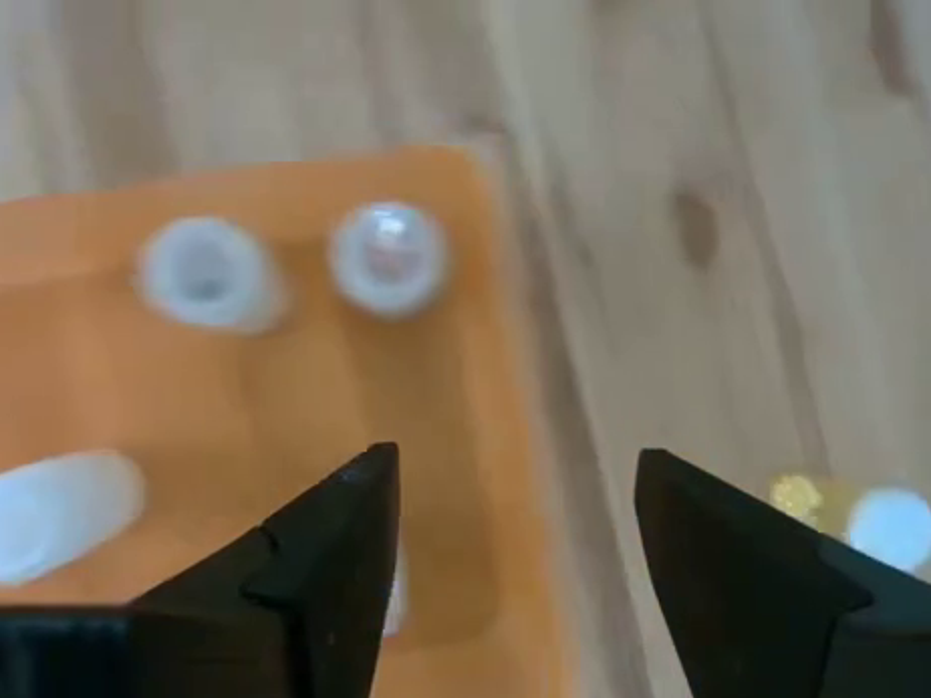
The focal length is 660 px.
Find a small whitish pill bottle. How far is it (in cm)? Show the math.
Position in the image: (210, 281)
Opposite edges: (205, 325), (223, 221)
Size in pixels = √((223 - 205)² + (325 - 221)²) = 106 px
True size ≈ 3.2 cm
Distance from the camera = focal length · true size / size in pixels = 660 · 3.2 / 106 = 19.9 cm
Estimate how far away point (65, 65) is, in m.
0.25
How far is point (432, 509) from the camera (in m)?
0.26
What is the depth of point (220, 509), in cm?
25.5
